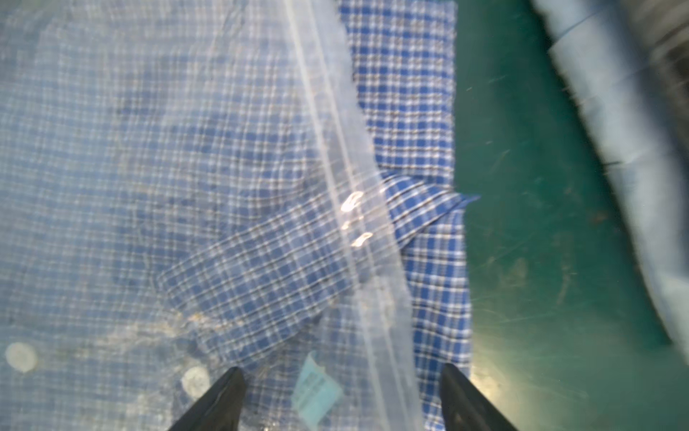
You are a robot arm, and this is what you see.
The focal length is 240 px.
From the hand's current position, the blue checked shirt at 178,223 is to the left.
Depth-wise, along the approach, the blue checked shirt at 178,223 lies in front of the fingers by 0.033 m.
To line the gripper up with the blue checked shirt at 178,223 in its own frame, it must move 0.037 m up.
